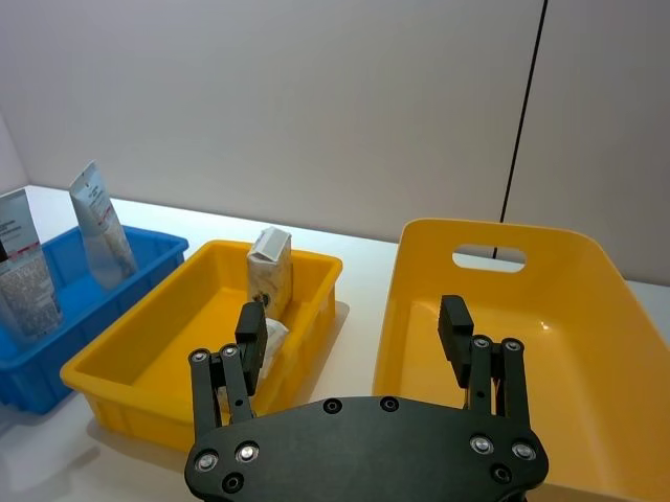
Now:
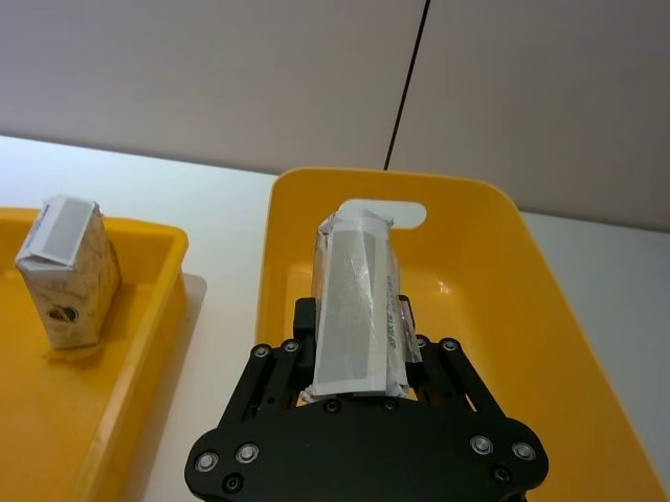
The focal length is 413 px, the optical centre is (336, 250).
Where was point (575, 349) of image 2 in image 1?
[653, 344]
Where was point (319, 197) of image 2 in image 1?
[438, 242]
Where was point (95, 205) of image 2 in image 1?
[290, 235]
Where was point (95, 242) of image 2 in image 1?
[286, 258]
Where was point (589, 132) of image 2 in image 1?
out of view
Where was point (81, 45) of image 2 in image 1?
[284, 155]
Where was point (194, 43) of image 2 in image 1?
[355, 149]
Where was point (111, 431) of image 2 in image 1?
[290, 355]
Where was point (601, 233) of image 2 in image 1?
out of view
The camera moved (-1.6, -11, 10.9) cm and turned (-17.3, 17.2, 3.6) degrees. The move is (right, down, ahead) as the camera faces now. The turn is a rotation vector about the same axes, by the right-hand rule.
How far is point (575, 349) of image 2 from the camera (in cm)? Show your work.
In image 1: (653, 344)
Lens distortion: small
With the camera's turn undone = (653, 344) rotated by (17.3, -17.2, -3.6) degrees = (486, 199)
Shift in y = 199 − 349 = -150 px
Pixels from centre = 199 − 250 = -51 px
Depth = (focal length × move down − pixels from centre × move ahead) / shift = (413 × (-11) − (-51) × 10.9) / (-150) = (-4543 − (-555.9)) / (-150) = -3987.1 / (-150) = 26.6 cm
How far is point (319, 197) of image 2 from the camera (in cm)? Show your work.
In image 1: (438, 242)
Lens distortion: small
With the camera's turn undone = (438, 242) rotated by (17.3, -17.2, -3.6) degrees = (308, 111)
Shift in y = 111 − 197 = -86 px
Pixels from centre = 111 − 250 = -139 px
Depth = (focal length × move down − pixels from centre × move ahead) / shift = (413 × (-11) − (-139) × 10.9) / (-86) = (-4543 − (-1515.1)) / (-86) = -3027.9 / (-86) = 35.2 cm
